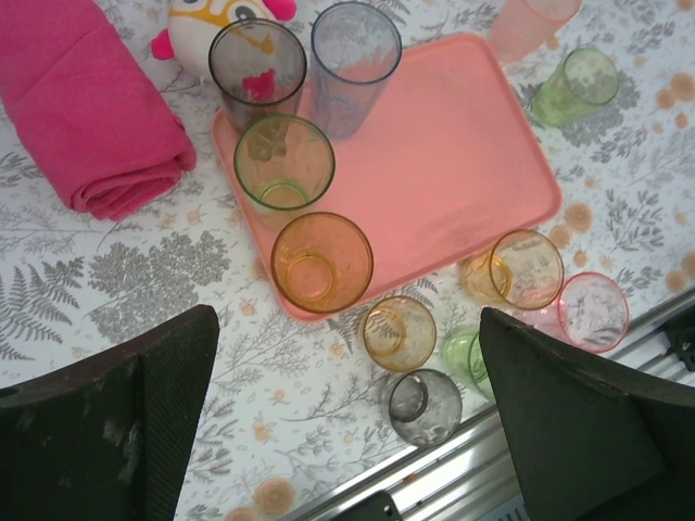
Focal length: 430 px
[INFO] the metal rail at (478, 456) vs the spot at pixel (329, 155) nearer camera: spot at pixel (329, 155)
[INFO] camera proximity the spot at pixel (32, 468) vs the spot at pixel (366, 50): spot at pixel (32, 468)
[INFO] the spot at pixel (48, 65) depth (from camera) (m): 0.398
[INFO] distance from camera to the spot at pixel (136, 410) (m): 0.092
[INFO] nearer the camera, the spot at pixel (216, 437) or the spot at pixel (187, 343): spot at pixel (187, 343)
